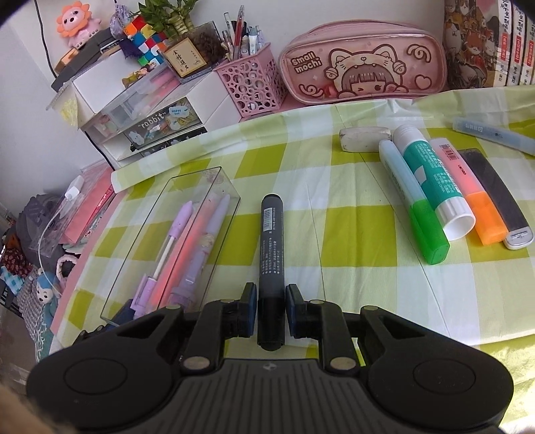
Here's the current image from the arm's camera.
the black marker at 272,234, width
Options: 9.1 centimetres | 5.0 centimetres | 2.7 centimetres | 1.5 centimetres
1.5 centimetres
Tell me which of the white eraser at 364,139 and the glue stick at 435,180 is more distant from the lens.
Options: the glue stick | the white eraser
the white eraser
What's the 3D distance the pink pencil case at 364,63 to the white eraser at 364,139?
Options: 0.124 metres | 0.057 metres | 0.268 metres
0.124 metres
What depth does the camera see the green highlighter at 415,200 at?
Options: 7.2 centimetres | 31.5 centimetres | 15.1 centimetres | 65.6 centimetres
15.1 centimetres
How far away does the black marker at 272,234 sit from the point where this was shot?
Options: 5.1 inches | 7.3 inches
7.3 inches
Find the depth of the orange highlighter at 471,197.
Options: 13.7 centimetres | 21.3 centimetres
13.7 centimetres
